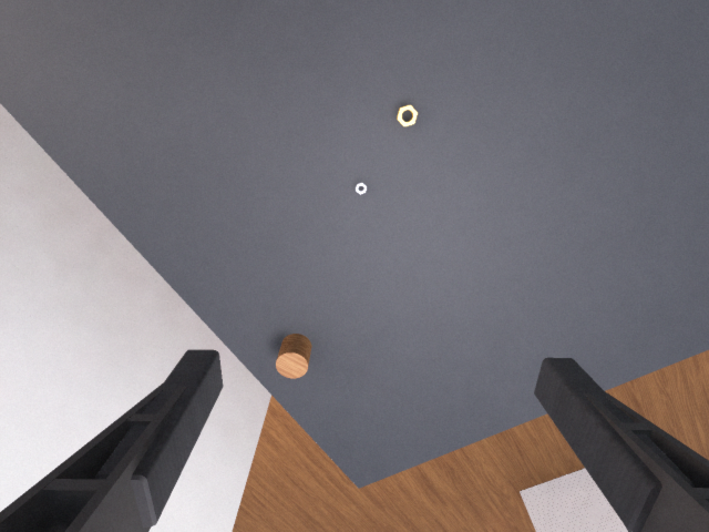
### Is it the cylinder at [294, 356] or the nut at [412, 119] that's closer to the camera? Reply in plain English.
Of the two, the cylinder at [294, 356] and the nut at [412, 119], the one nearest the camera is the nut.

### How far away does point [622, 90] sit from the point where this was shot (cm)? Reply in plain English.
Along the camera's viewing axis, point [622, 90] is 32.3 centimetres out.

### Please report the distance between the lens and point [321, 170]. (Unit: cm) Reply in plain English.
Seen from the camera, point [321, 170] lies at a depth of 35.3 centimetres.

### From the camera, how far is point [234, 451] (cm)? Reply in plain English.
The estimated depth of point [234, 451] from the camera is 72.9 centimetres.

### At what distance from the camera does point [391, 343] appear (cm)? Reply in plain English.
Point [391, 343] appears at a camera distance of 43.8 centimetres.

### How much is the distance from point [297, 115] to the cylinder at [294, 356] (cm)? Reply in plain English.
The straight-line distance between point [297, 115] and the cylinder at [294, 356] is 24.9 centimetres.

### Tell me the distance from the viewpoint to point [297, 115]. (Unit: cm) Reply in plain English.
The z-distance from the camera to point [297, 115] is 33.3 centimetres.

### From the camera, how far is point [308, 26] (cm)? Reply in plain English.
The distance between the lens and point [308, 26] is 30.4 centimetres.

